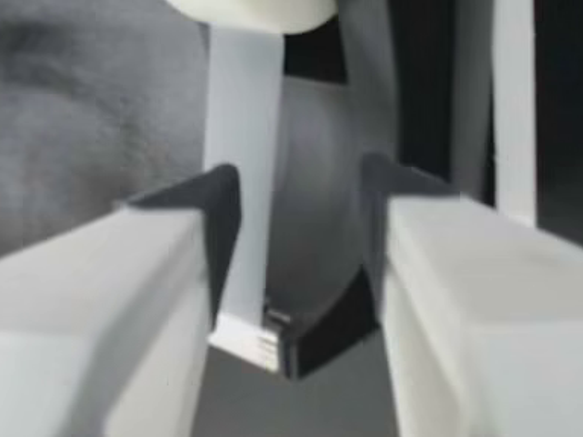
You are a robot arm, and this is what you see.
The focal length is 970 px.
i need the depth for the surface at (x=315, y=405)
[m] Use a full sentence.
The surface at (x=315, y=405) appears at a camera distance of 0.294 meters.
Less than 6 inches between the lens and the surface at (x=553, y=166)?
No.
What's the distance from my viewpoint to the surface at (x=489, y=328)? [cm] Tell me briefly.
The depth of the surface at (x=489, y=328) is 6.6 centimeters.
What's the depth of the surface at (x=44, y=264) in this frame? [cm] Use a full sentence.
Looking through the camera, the surface at (x=44, y=264) is about 8.2 centimeters away.
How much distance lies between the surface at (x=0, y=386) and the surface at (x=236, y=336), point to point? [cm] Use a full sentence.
The direct distance between the surface at (x=0, y=386) and the surface at (x=236, y=336) works out to 13.2 centimeters.
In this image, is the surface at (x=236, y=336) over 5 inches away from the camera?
Yes.
